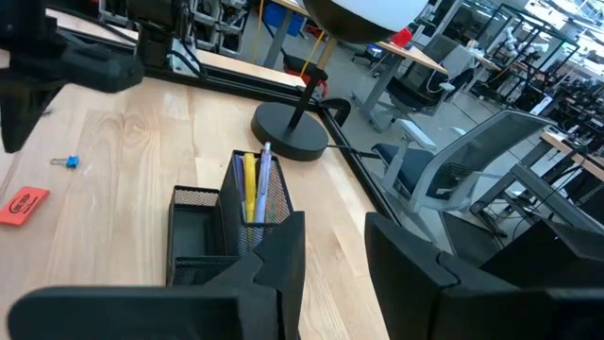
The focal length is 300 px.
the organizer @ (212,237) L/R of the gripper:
left
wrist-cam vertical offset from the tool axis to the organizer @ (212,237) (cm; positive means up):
-14.0
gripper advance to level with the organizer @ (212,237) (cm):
20.5
